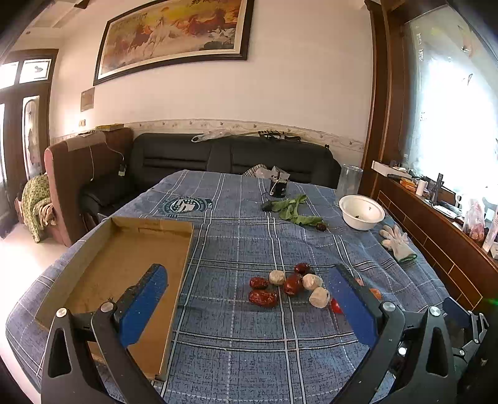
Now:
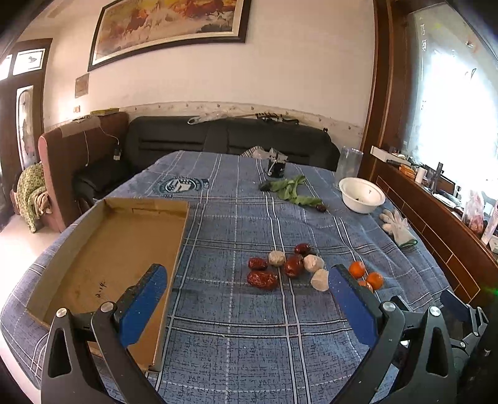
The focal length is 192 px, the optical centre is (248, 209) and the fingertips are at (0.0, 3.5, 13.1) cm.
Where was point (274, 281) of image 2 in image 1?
[274, 300]
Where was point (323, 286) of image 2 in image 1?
[321, 303]
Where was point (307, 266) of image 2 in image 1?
[306, 285]
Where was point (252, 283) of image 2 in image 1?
[253, 301]
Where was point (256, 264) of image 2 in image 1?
[257, 284]
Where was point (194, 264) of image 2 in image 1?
[198, 283]
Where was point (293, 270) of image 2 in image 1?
[292, 288]
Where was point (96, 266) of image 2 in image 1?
[104, 282]
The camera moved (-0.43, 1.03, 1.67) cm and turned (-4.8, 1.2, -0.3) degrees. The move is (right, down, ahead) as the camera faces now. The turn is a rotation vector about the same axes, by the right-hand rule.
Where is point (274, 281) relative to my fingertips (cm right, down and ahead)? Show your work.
Same point in image 1: (274, 300)
Lens distortion: small
With the camera's turn undone = (274, 300) rotated by (4.8, -1.2, 0.3) degrees = (269, 281)
Parallax in x = 269 - 274 = -5 px, too small to triangulate
Depth by eye ~ 25.0 cm
Right of the camera ~ 3.7 cm
Down from the camera ~ 10.1 cm
From the fingertips = (right, down, depth) - fingertips = (3.7, 10.1, 25.0) - (0.0, 3.5, 13.1) = (3.7, 6.6, 11.9) cm
Would the fingertips close on that exact spot? no
